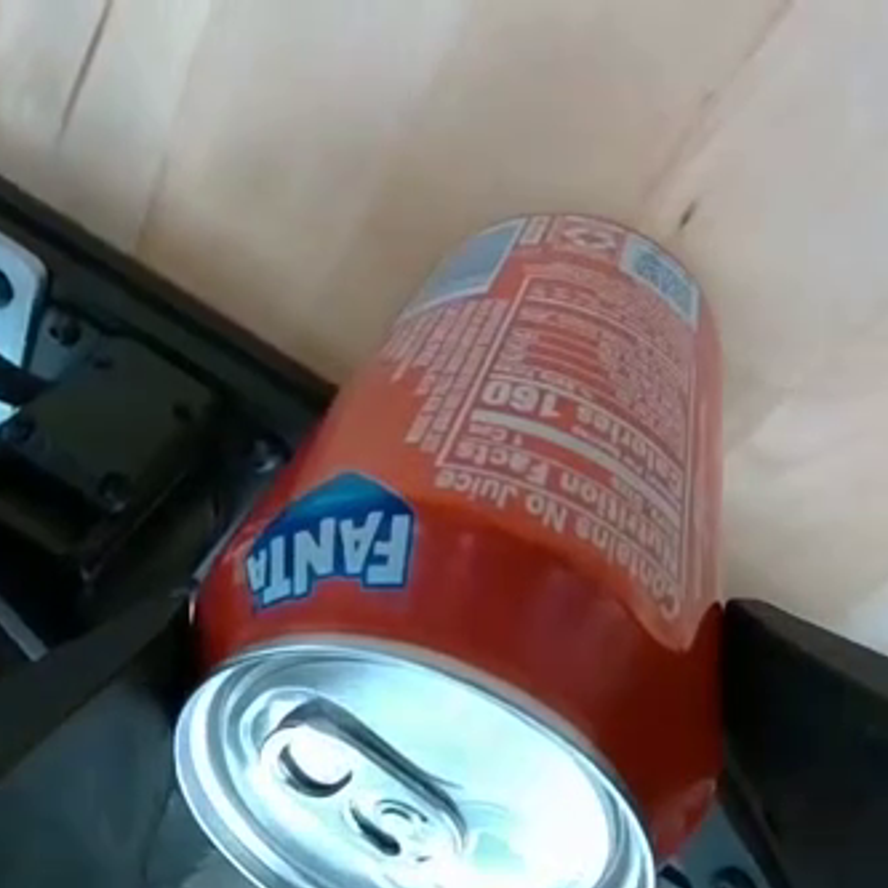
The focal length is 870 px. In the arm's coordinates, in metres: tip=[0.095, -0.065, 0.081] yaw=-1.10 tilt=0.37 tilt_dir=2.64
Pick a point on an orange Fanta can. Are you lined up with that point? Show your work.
Orange Fanta can: at (513, 614)
Where the gripper would land: (426, 638)
Gap right in the image ≈ 0.012 m
Gap up in the image ≈ 0.019 m
Image right, in the arm's axes = (cos(yaw), sin(yaw)) = (cos(-1.10), sin(-1.10)) = (0.454, -0.891)
Image up, in the arm's axes = (-sin(yaw), cos(yaw)) = (0.891, 0.454)
Move = gap right × image right + gap up × image up = 0.012 × (0.454, -0.891) + 0.019 × (0.891, 0.454) = (0.022, -0.002) m
Goal = tip + move = (0.095, -0.065) + (0.022, -0.002) = (0.117, -0.067) m
Length of the move = √(0.022² + (-0.002)²) = 0.022 m
Lined up (within 0.02 m)? 0.022 ≥ 0.02, so no
